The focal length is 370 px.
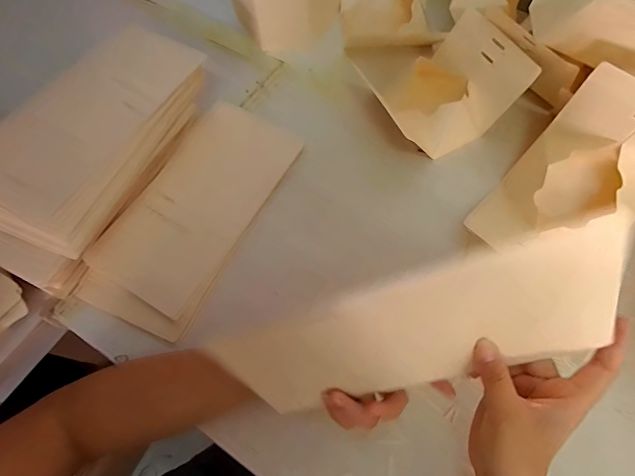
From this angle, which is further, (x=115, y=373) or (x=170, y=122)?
(x=170, y=122)

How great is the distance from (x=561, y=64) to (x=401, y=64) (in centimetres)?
19.8

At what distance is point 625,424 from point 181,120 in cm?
54.4

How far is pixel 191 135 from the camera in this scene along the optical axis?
467 millimetres

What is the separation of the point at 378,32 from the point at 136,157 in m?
0.361

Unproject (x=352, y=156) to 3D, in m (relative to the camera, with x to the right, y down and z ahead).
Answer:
(0.044, -0.102, 0.466)

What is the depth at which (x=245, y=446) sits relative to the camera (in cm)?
33.1

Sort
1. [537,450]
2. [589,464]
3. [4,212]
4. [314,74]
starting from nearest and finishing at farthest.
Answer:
[537,450], [589,464], [4,212], [314,74]

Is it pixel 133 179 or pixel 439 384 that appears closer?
pixel 439 384

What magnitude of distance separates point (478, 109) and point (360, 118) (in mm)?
144

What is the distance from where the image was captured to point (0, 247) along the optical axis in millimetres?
371

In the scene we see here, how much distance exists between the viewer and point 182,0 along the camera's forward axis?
25.33 inches

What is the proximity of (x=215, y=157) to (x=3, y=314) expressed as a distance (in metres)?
0.261

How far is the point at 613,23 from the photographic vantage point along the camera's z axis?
32.9 centimetres

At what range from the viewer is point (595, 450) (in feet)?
1.079

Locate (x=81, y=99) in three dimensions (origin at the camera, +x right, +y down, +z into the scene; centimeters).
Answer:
(-25.1, -14.8, 39.6)

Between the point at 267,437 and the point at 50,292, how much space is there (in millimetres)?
268

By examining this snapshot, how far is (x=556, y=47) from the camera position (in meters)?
0.393

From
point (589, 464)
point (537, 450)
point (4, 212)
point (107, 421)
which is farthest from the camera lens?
point (4, 212)

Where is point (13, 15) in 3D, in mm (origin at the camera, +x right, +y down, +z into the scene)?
(-645, -472, 788)

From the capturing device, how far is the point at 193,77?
430mm

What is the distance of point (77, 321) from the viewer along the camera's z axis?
38.6 centimetres
